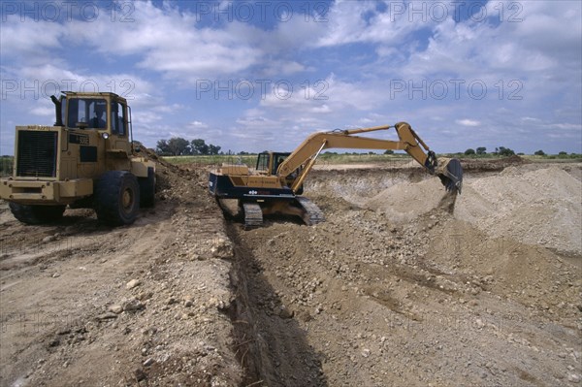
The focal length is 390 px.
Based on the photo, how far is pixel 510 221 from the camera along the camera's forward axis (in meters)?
11.8

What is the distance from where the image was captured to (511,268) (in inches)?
348

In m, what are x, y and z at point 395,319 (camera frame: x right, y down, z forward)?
(1.69, 2.05, 6.37)

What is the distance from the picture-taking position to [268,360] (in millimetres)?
4664

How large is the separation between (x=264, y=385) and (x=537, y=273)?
7.65m

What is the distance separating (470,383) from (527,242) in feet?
23.4

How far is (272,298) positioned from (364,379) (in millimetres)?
2157

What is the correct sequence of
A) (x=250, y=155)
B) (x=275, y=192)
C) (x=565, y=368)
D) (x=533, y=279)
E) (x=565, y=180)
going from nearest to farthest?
(x=565, y=368) → (x=533, y=279) → (x=275, y=192) → (x=565, y=180) → (x=250, y=155)

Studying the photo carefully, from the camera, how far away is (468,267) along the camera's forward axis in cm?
945

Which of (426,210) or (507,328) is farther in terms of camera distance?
(426,210)

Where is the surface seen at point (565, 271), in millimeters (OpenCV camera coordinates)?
(6154, 1743, 8812)

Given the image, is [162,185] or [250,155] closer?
[162,185]

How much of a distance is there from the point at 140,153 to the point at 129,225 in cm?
593

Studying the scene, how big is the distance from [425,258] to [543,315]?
10.2 feet

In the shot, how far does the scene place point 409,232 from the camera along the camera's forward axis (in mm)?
11422

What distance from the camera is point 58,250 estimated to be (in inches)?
258

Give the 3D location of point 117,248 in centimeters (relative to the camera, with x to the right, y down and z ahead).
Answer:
(-297, 95, 672)

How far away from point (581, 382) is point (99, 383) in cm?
620

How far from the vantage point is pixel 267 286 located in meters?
7.18

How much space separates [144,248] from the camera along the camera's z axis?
22.0 feet

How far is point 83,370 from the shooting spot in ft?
10.1

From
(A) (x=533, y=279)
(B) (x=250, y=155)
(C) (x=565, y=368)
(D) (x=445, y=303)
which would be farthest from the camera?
(B) (x=250, y=155)

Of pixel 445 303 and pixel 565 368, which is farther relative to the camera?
pixel 445 303
